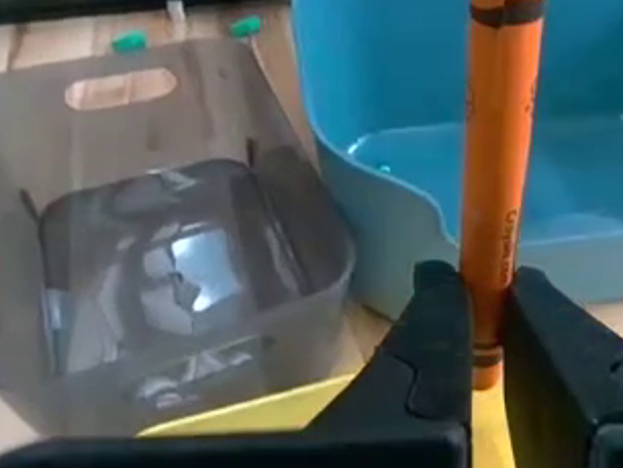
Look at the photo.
From the viewpoint of this photo, the point at <619, 362> is 7cm away.
The orange crayon @ <505, 39> sits 8cm from the camera.
Measured from the camera, the point at <583, 45> is 41cm away.
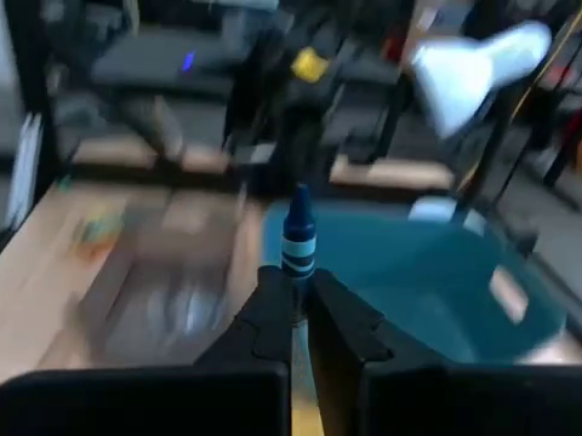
From the viewpoint of this photo, the blue crayon @ <296, 230> is 10cm away.
The point at <126, 155> sits 71cm from the camera.
Measured from the camera, the point at <433, 27> is 210cm away.
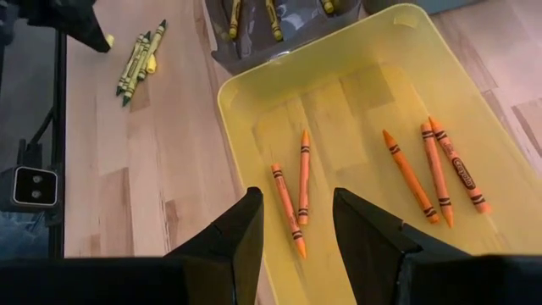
From the viewpoint of this photo, the yellow bin @ <233, 119> is 26cm away.
The point at <376, 163> sits 26cm from the camera.
Measured from the camera, the point at <372, 281> is 7cm away.
